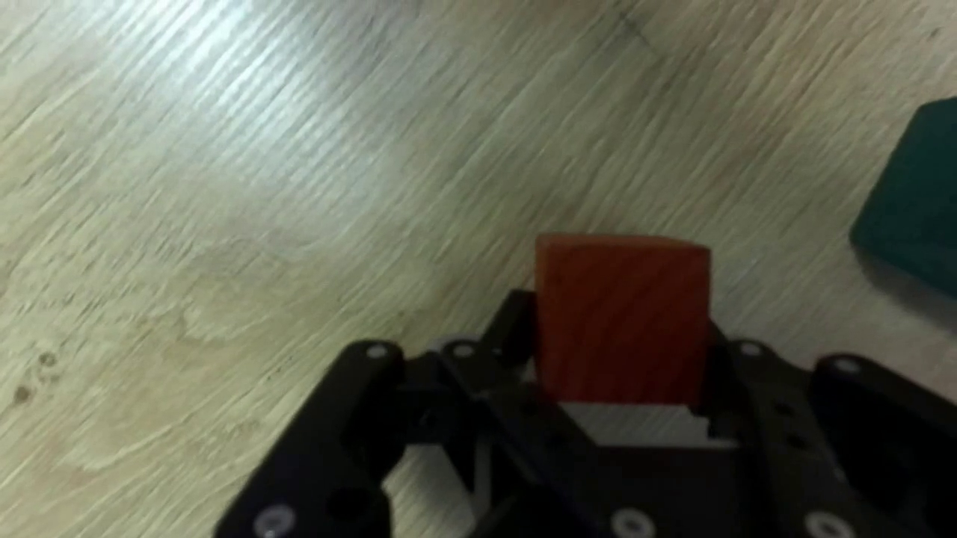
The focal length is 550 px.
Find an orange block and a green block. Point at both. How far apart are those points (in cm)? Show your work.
Orange block: at (624, 322), depth ≈ 13.1 cm
Green block: at (916, 202), depth ≈ 16.1 cm
Gap across the image ≈ 9.8 cm
Depth gap = 16.1 - 13.1 = 3.0 cm
Total distance = sqrt(gap across the image^2 + depth gap^2) = sqrt(9.8^2 + 3.0^2) = 10.2 cm
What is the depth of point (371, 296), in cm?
15.9
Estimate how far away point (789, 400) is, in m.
0.099
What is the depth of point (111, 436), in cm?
15.3
